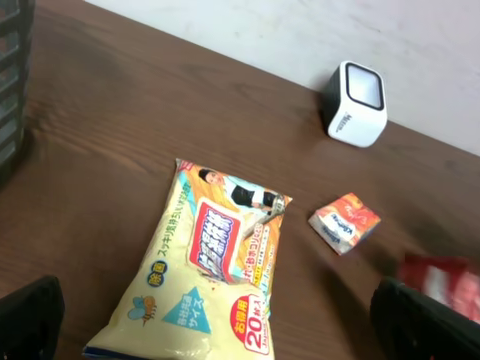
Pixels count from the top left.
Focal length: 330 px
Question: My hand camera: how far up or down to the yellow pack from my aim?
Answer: 10.0 centimetres down

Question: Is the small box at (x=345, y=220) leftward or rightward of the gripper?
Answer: right

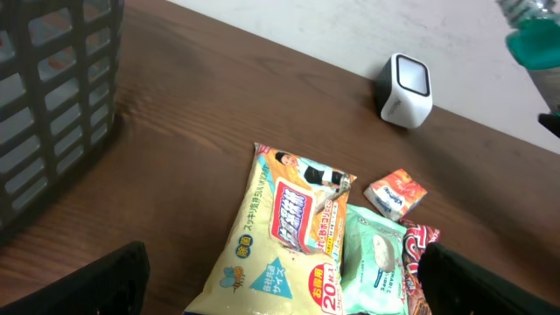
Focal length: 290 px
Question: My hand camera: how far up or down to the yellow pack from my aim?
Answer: 10.3 centimetres down

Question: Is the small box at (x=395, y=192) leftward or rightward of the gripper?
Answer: right

